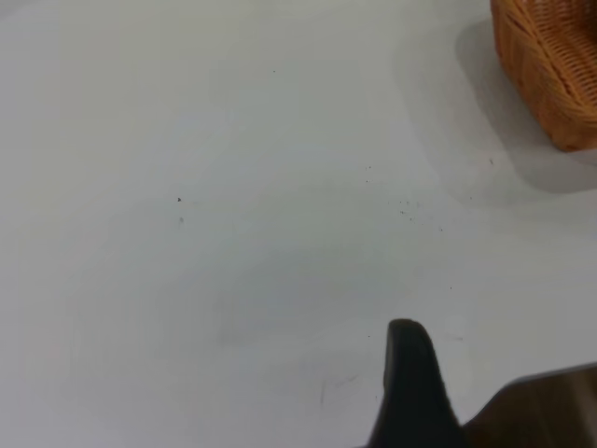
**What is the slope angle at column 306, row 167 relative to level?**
About 0°.

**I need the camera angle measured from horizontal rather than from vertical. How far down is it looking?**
About 62°.

